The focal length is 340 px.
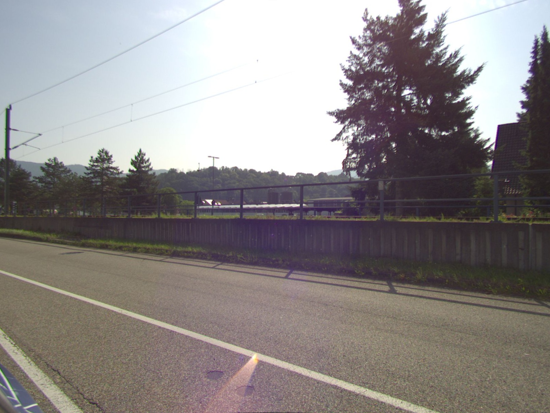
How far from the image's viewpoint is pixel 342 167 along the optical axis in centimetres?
2670

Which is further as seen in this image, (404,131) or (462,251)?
(404,131)

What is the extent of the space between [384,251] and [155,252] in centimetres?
762

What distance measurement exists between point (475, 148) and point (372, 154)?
6.18 meters

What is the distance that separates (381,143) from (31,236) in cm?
2200

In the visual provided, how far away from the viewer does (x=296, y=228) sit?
31.7 feet

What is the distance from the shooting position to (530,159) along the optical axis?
28.1 meters

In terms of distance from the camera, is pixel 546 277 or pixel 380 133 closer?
pixel 546 277

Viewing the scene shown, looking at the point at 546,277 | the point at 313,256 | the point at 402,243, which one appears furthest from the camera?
the point at 313,256

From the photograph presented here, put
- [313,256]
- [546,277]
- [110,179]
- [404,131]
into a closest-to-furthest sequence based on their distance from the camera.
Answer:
[546,277], [313,256], [404,131], [110,179]

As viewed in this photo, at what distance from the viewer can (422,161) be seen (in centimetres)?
2294

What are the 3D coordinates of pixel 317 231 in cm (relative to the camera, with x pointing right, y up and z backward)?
(115, -64, -924)

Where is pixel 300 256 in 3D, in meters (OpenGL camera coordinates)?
(0.69, -1.27, -9.00)

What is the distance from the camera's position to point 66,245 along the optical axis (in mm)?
15813

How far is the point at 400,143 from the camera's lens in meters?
23.6

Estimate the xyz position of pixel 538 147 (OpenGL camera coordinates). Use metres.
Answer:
(18.40, 4.01, -23.92)

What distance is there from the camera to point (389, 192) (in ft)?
95.2

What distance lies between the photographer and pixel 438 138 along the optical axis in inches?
1004

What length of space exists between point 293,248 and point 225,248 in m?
2.49

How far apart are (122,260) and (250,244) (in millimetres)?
3951

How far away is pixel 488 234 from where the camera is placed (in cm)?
683

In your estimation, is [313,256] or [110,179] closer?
[313,256]

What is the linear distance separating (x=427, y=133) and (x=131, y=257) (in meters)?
20.2
